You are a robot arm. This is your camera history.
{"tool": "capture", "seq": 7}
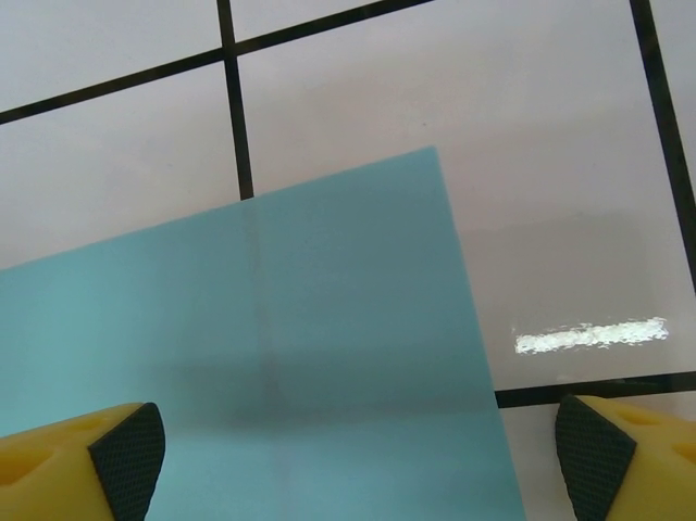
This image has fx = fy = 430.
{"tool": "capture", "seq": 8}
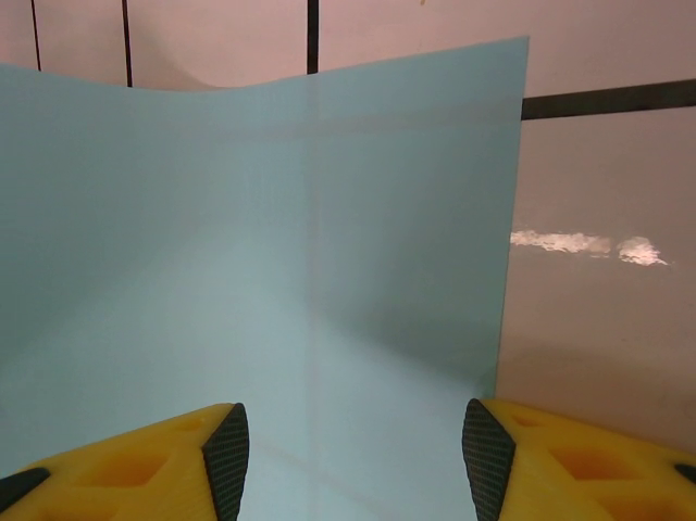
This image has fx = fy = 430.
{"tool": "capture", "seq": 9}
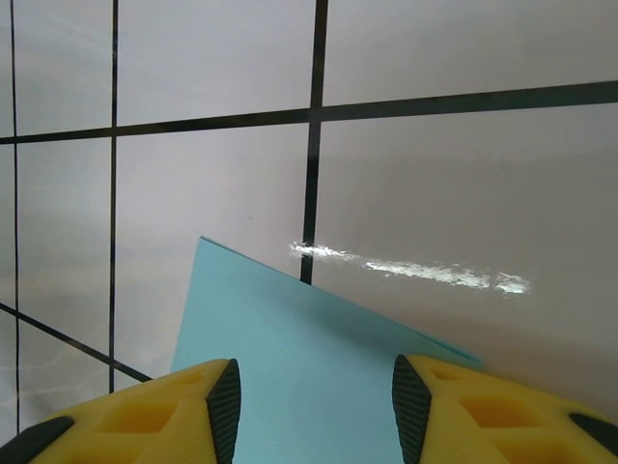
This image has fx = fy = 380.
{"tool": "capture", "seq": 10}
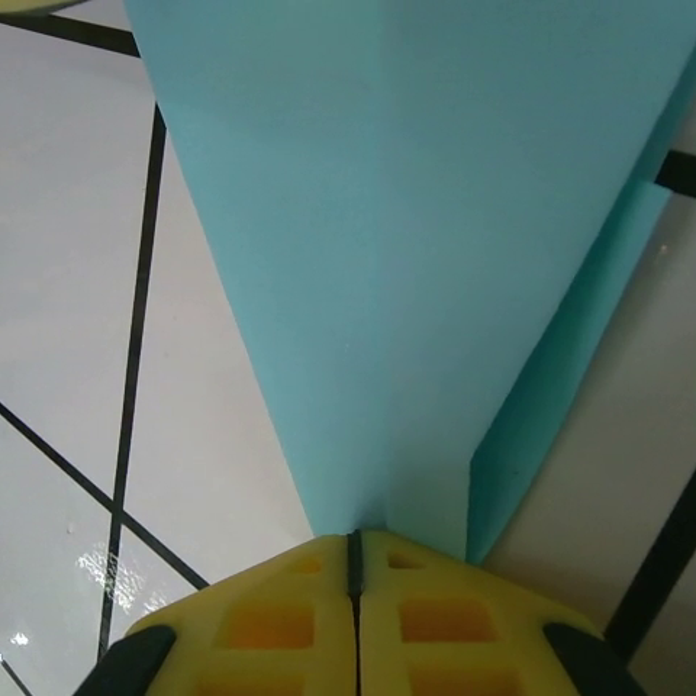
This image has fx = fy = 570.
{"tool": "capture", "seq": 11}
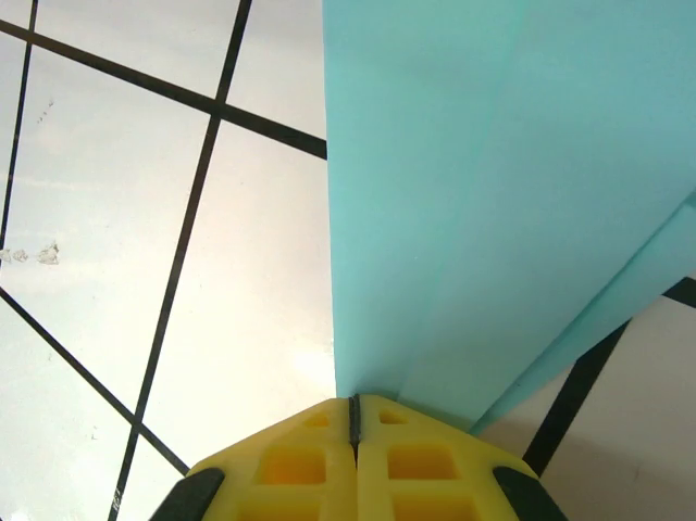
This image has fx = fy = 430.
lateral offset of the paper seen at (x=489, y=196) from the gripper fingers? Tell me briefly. 2 cm to the right, more or less.
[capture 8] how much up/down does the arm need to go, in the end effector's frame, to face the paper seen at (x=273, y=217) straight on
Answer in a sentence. Go 3 cm up.
